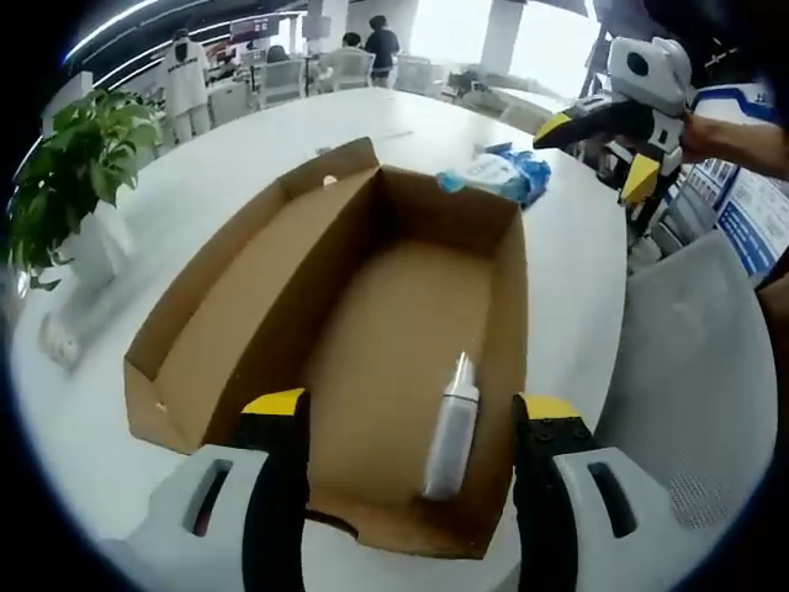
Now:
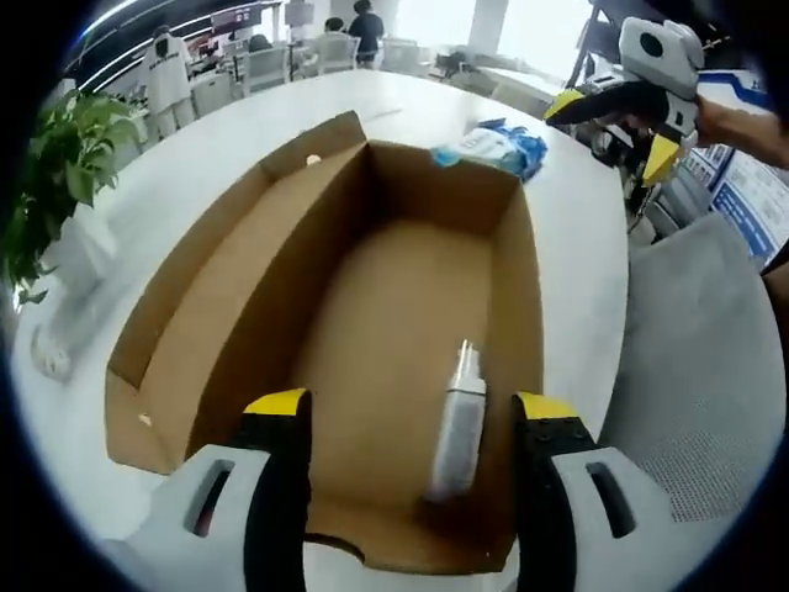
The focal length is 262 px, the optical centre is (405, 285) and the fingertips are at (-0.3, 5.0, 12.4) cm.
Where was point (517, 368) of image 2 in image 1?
[505, 379]
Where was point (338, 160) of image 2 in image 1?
[353, 183]
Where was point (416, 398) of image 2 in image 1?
[416, 400]
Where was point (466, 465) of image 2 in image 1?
[457, 465]
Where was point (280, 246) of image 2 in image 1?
[300, 261]
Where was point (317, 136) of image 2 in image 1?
[333, 159]
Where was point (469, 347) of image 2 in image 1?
[466, 358]
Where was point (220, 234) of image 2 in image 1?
[240, 243]
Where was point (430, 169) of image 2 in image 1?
[437, 194]
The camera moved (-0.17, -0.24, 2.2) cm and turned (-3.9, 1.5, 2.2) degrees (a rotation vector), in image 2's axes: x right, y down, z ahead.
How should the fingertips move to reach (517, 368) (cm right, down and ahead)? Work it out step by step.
Match in image 1: (505, 379)
Lens distortion: small
With the camera's turn undone = (505, 379) rotated by (3.9, -1.5, -2.2) degrees = (498, 355)
Disparity in x = 498 - 517 = -19 px
Pixels from centre = 498 - 405 = 93 px
Depth = (focal length * move right - pixels from centre * move ahead) / disparity = (262 * (-0.17) - 93 * 2.2) / (-19) = (-44.54 - 204.6) / (-19) = -249.14 / (-19) = 13.1 cm
Right of the camera ~ 6.2 cm
Down from the camera ~ 4.6 cm
Offset = (right, down, depth) - fingertips = (6.2, 4.6, 13.1) - (-0.3, 5.0, 12.4) = (6.5, -0.4, 0.7) cm
Is that point where the fingertips would close? no
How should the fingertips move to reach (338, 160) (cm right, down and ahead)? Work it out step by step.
Match in image 1: (353, 183)
Lens distortion: small
With the camera's turn undone = (353, 183) rotated by (3.9, -1.5, -2.2) degrees = (340, 164)
Disparity in y = 164 - 160 = 4 px, too small to triangulate
Depth ~ 21.3 cm
Right of the camera ~ -6.1 cm
Down from the camera ~ -11.3 cm
Offset = (right, down, depth) - fingertips = (-6.1, -11.3, 21.3) - (-0.3, 5.0, 12.4) = (-5.8, -16.3, 8.9) cm
Is that point where the fingertips would close? no
